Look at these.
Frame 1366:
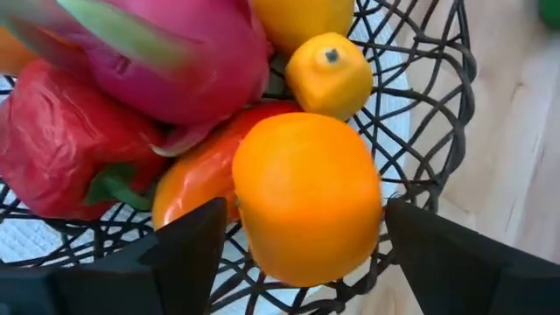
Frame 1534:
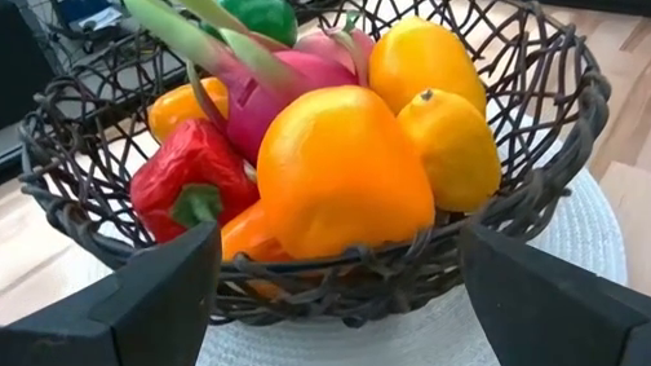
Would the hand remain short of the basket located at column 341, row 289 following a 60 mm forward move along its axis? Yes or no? no
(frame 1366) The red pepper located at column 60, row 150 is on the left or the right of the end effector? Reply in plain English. I'd say left.
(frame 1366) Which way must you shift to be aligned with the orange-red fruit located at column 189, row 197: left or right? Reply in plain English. Easy: left.
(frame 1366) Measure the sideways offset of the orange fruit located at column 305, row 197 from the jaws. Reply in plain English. Approximately 2 mm to the left.
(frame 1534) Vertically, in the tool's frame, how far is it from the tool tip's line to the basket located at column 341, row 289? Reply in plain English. Just 37 mm down.
